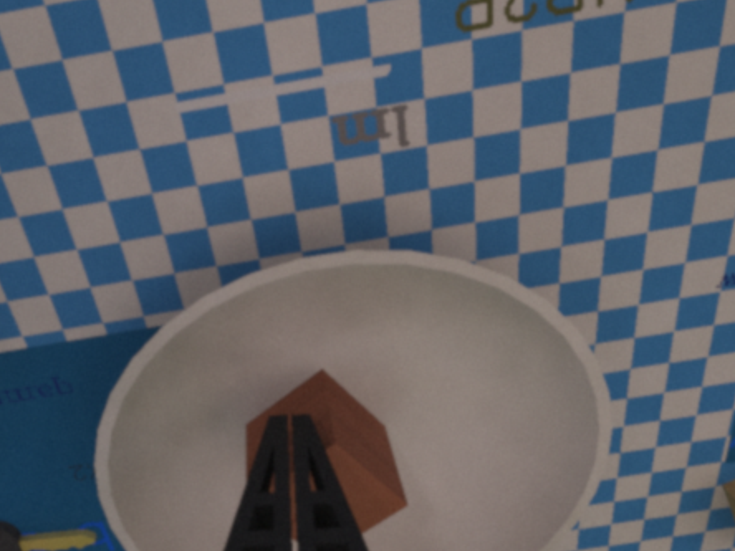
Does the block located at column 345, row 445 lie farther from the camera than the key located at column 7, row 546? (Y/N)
N.
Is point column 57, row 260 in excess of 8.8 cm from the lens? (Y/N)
Y.
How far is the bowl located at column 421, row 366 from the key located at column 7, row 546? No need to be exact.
14 cm.
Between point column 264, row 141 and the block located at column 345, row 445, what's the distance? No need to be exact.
7 cm.
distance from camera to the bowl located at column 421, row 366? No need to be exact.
17 cm.
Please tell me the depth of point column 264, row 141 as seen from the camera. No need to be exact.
13 cm.
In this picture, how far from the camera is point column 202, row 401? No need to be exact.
16 cm.
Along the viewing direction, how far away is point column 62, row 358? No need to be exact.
15 cm.
